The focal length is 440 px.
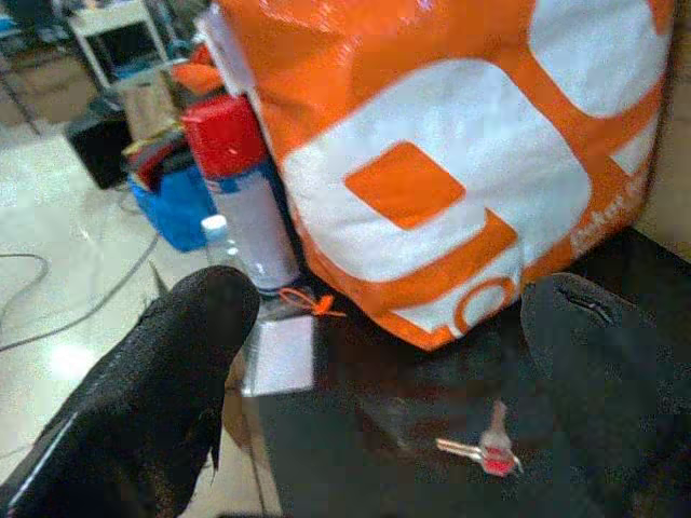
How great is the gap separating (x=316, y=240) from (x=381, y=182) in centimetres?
8.2

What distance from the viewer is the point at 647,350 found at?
0.067 m

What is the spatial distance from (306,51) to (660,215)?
35.5 cm

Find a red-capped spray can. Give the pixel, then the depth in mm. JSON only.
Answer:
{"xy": [240, 178], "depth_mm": 386}

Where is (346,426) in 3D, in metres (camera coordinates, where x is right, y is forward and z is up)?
(-0.001, 0.345, -0.129)

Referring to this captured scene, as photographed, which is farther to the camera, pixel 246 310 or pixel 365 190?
pixel 365 190

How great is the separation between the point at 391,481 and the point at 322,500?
5.0cm

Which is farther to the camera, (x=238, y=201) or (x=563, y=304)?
(x=238, y=201)

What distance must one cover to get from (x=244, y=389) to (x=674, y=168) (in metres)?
0.421

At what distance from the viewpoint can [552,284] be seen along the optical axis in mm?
91

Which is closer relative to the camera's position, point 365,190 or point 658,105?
point 365,190

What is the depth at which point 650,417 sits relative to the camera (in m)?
0.062

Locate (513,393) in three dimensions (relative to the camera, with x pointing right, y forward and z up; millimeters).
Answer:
(127, 334, -99)

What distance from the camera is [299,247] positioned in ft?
1.495

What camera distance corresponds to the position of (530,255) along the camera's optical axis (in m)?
0.349

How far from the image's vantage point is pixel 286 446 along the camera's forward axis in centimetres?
34.5

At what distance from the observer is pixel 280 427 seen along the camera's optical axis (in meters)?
0.358

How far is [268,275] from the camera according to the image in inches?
18.15
